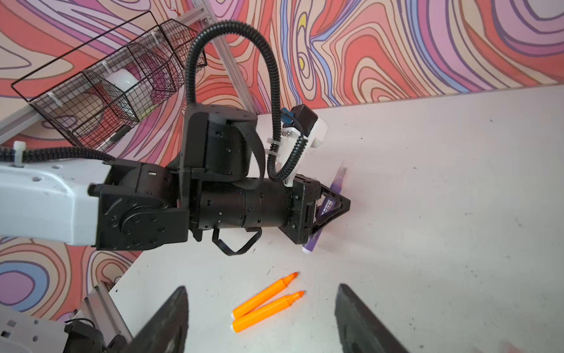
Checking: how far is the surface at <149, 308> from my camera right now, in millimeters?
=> Close to 425 millimeters.
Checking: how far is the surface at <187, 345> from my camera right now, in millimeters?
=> Close to 348 millimeters.
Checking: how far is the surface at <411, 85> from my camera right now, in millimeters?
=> Close to 588 millimeters.
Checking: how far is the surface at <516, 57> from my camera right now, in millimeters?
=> Close to 474 millimeters.
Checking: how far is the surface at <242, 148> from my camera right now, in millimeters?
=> Close to 205 millimeters.
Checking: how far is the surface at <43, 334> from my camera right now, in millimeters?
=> Close to 236 millimeters.
